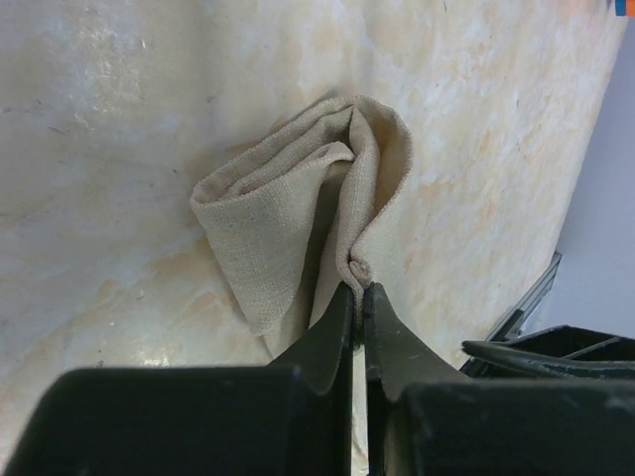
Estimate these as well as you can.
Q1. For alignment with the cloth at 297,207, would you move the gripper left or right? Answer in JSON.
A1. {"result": "left"}

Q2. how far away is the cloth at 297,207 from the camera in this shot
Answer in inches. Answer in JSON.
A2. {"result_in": 5.8}

